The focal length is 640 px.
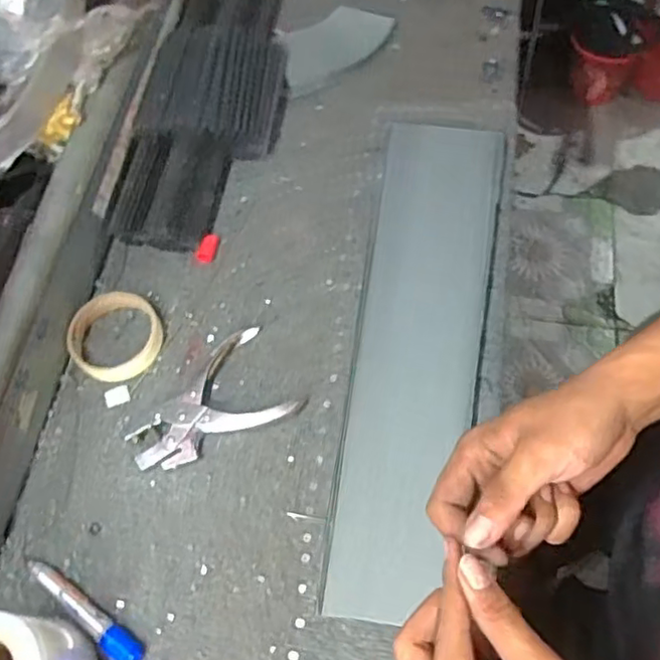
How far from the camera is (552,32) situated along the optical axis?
5.842 ft

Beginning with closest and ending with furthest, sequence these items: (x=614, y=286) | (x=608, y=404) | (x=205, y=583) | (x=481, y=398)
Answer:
1. (x=608, y=404)
2. (x=205, y=583)
3. (x=481, y=398)
4. (x=614, y=286)

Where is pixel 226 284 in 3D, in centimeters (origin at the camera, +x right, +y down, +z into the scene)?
(-10.6, -4.7, 65.2)

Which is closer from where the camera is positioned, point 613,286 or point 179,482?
point 179,482

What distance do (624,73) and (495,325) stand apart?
1482 mm

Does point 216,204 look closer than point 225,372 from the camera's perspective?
No

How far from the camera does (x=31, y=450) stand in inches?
22.53

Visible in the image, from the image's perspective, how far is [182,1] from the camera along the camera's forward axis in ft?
2.478

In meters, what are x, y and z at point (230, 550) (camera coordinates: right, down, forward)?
(-0.083, 0.186, 0.535)

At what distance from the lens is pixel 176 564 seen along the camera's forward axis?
1.745 ft

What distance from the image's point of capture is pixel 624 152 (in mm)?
1784

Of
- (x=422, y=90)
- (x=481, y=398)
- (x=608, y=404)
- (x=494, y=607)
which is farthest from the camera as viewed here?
(x=422, y=90)

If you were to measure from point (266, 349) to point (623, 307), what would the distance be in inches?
49.30

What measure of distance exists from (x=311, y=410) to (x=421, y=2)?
0.563m

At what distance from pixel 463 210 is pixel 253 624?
1.456ft

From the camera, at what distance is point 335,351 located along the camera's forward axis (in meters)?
0.613

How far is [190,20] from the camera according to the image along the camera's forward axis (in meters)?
0.749

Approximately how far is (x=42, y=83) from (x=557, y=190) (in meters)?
1.460

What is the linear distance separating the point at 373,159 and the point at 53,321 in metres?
0.375

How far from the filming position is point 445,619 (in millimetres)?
342

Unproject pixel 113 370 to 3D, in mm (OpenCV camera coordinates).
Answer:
(-207, 39, 609)

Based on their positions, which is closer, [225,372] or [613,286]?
[225,372]

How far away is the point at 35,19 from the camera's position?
584 millimetres
